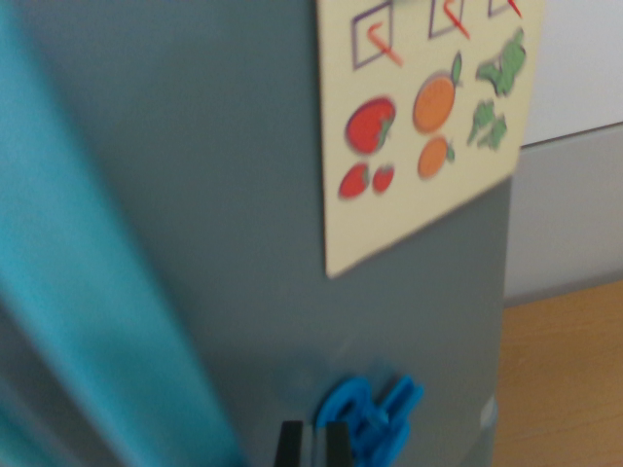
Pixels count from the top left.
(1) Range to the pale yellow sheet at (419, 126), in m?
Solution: 0.145 m
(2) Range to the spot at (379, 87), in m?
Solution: 0.130 m
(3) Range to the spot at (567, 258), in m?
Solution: 0.545 m
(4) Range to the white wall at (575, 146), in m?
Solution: 0.462 m
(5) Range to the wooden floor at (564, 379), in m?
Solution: 0.500 m
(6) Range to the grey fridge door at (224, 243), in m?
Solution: 0.122 m
